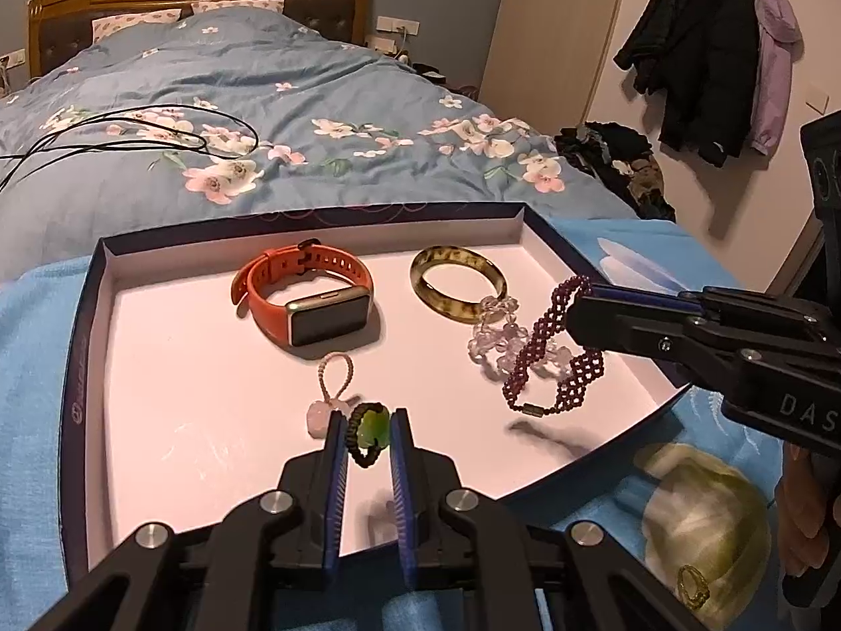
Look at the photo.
Could you tell me the width of the orange watch?
Answer:
66 millimeters, roughly.
How far off is the tray from whoever took this picture?
Answer:
Around 162 millimeters.
